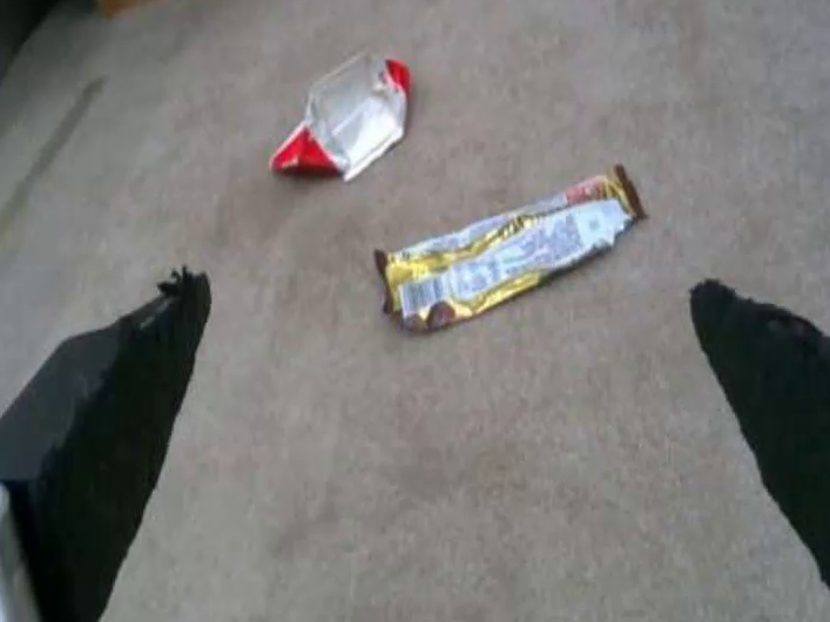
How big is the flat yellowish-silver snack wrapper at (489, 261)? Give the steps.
True size ≈ 20.2 cm
Endpoints: (384, 299), (641, 207)
Size in the image = sqrt((641 - 384)^2 + (299 - 207)^2) = 273 px
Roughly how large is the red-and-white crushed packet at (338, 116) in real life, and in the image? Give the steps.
True size ≈ 8.9 cm
Endpoints: (308, 100), (393, 147)
Size in the image = sqrt((393 - 308)^2 + (147 - 100)^2) = 97 px
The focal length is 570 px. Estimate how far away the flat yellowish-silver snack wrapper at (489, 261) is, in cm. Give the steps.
Distance = focal length * true size / size in the image = 570 * 20.2 / 273 = 42.2 cm
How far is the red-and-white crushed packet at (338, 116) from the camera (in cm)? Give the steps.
Distance = focal length * true size / size in the image = 570 * 8.9 / 97 = 52.3 cm
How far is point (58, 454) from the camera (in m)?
0.073
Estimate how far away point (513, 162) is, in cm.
50.4
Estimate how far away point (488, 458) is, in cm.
35.9
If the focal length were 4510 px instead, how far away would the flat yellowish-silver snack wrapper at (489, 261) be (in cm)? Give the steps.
Distance = focal length * true size / size in the image = 4510 * 20.2 / 273 = 333.7 cm
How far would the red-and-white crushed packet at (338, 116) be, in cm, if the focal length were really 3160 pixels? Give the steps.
Distance = focal length * true size / size in the image = 3160 * 8.9 / 97 = 289.9 cm
